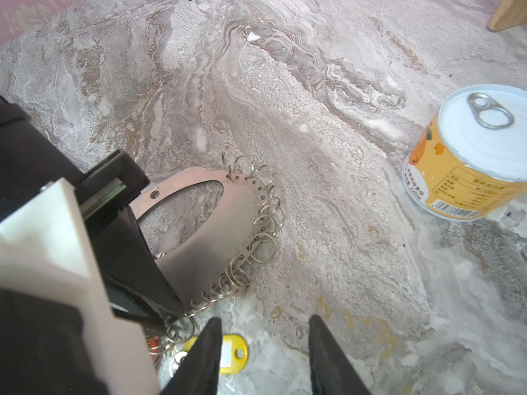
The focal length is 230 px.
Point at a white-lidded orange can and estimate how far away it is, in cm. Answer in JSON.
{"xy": [500, 140], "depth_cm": 14.5}
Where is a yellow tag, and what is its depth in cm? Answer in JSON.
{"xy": [232, 363], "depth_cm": 16.2}
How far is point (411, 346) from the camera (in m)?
0.155
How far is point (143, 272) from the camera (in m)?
0.125
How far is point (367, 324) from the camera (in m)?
0.163
